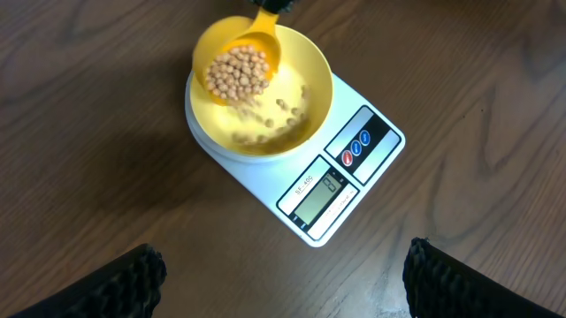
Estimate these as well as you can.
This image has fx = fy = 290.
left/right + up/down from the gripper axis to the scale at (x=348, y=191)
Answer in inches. right by 2.5 inches / down by 3.3 inches
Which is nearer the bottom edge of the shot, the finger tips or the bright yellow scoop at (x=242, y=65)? the finger tips
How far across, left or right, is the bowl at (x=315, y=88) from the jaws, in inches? right by 1.1 inches
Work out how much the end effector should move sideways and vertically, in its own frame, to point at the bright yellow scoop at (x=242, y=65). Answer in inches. left by 1.2 inches / up by 1.6 inches
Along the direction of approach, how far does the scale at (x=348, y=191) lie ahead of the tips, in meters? roughly 0.175 meters
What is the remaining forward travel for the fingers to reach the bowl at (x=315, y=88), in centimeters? roughly 20.1 centimeters
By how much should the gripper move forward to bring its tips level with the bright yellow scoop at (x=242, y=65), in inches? roughly 5.9 inches
